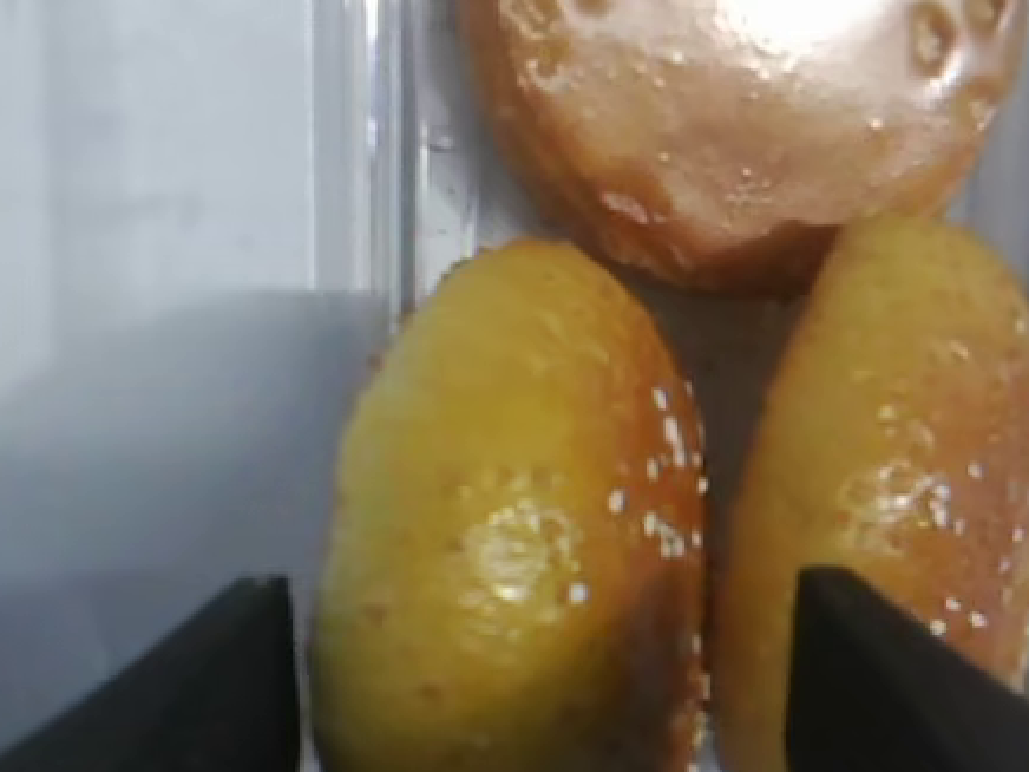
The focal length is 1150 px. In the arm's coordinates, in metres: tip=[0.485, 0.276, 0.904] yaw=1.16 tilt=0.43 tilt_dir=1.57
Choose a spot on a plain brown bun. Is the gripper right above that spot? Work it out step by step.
Plain brown bun: pixel (744, 60)
Going straight down, the gripper lands at: (544, 699)
Error right in the image ≈ 0.054 m
Error up in the image ≈ 0.071 m
Image right, in the arm's axes = (cos(yaw), sin(yaw)) = (cos(1.16), sin(1.16)) = (0.399, 0.917)
Image up, in the arm's axes = (-sin(yaw), cos(yaw)) = (-0.917, 0.399)
Move = error right · image right + error up · image up = 0.054 · (0.399, 0.917) + 0.071 · (-0.917, 0.399) = (-0.044, 0.078) m
Target = tip + move = (0.485, 0.276) + (-0.044, 0.078) = (0.441, 0.354) m
Length of the move = √((-0.044)² + 0.078²) = 0.090 m
Lined up (within 0.02 m)? 0.090 ≥ 0.02, so no
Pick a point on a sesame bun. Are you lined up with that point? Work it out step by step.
Sesame bun: pixel (506, 626)
Going straight down, the gripper lands at: (544, 699)
Error right in the image ≈ -0.009 m
Error up in the image ≈ 0.013 m
Image right, in the arm's axes = (cos(yaw), sin(yaw)) = (cos(1.16), sin(1.16)) = (0.399, 0.917)
Image up, in the arm's axes = (-sin(yaw), cos(yaw)) = (-0.917, 0.399)
Move = error right · image right + error up · image up = -0.009 · (0.399, 0.917) + 0.013 · (-0.917, 0.399) = (-0.016, -0.003) m
Target = tip + move = (0.485, 0.276) + (-0.016, -0.003) = (0.469, 0.273) m
Length of the move = √((-0.016)² + (-0.003)²) = 0.016 m
Lined up (within 0.02 m)? 0.016 < 0.02, so yes
